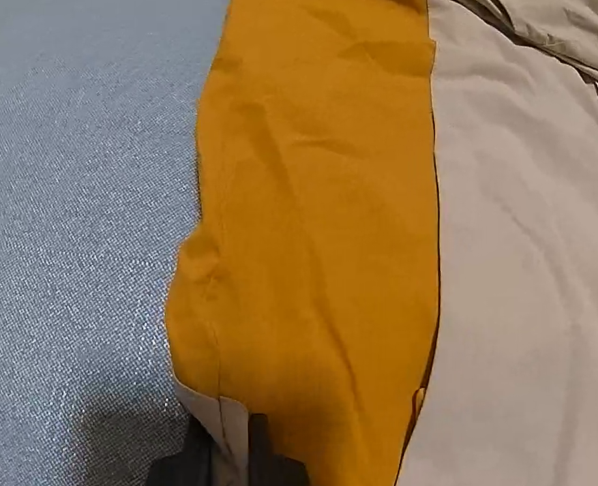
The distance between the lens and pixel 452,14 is 22.4 cm.
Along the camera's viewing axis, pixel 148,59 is 17.5 cm out.
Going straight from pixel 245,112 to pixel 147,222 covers 6.1 cm.
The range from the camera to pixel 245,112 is 16.0 cm.
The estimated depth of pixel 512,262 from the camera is 15.9 cm.
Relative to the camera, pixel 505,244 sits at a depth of 16.2 cm.
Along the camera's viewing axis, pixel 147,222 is 14.2 cm out.
